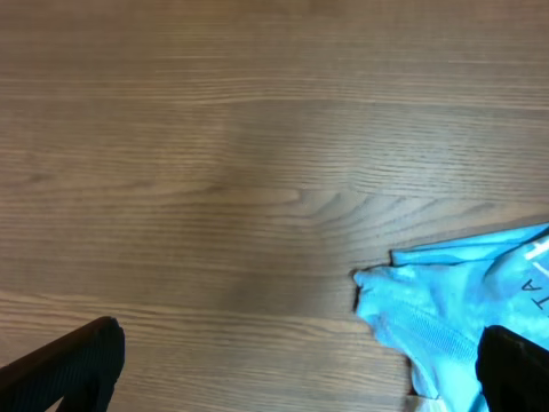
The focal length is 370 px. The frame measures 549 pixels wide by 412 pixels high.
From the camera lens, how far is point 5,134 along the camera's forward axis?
0.403 meters

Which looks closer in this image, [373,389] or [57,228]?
[373,389]

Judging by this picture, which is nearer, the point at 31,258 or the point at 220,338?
the point at 220,338

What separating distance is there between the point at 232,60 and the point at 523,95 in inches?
11.21

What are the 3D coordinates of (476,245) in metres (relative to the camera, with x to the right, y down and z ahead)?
(0.192, 0.038, 0.338)

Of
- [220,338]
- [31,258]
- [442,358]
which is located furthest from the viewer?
[31,258]

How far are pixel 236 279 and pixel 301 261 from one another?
0.067 m

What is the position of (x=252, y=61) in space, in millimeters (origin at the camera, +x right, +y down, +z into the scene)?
(-21, -143, 371)

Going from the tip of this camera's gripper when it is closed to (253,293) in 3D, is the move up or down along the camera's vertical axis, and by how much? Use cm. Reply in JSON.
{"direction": "down", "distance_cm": 5.2}

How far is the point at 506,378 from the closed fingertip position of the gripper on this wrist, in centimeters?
4.9

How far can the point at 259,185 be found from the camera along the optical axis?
1.208ft

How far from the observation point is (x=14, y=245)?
1.310ft

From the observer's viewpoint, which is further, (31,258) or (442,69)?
(31,258)

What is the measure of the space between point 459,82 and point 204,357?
36.7 centimetres

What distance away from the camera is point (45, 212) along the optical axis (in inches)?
15.58

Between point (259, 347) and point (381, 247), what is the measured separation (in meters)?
0.154

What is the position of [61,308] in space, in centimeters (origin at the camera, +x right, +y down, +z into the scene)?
(-21.6, 10.4, 39.2)

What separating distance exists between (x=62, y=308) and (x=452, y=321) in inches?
15.19

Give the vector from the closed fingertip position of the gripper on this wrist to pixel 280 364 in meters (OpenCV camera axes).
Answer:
(0.000, 0.121, 0.268)

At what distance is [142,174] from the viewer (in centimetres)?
38.3

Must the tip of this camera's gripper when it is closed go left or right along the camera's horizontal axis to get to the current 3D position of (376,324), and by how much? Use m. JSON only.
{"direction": "right", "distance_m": 0.092}

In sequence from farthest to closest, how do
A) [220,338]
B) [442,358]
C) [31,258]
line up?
[31,258] > [220,338] > [442,358]

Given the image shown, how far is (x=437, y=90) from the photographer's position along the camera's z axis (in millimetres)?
347

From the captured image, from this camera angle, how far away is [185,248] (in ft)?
1.235

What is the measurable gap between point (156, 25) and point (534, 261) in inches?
16.77

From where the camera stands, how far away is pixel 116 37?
15.33 inches

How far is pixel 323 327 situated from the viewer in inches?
14.11
